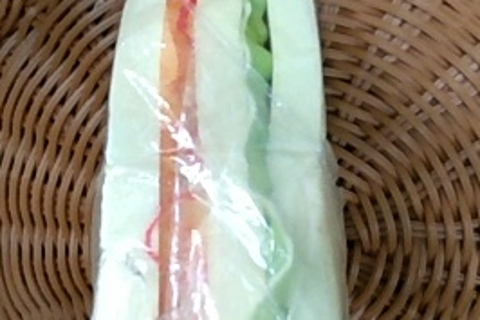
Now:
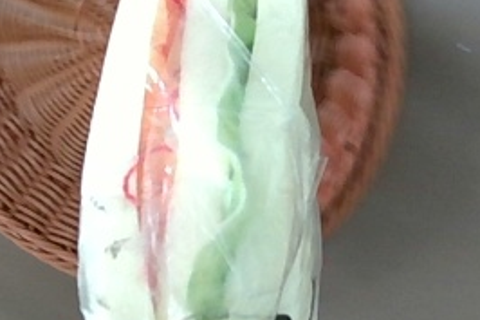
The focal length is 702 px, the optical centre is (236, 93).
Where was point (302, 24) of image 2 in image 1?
moved
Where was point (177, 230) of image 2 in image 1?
moved
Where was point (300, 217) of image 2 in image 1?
moved
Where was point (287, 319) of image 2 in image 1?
on the gripper
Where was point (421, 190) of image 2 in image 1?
out of view
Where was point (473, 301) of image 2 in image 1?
out of view
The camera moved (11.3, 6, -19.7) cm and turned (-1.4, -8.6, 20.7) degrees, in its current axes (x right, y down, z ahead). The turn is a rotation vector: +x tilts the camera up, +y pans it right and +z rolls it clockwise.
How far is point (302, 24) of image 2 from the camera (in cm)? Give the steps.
Same point in image 1: it moved, so can't triangulate
Estimated depth ≈ 17.7 cm
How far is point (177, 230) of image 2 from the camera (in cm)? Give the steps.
Same point in image 1: it moved, so can't triangulate
Estimated depth ≈ 14.2 cm
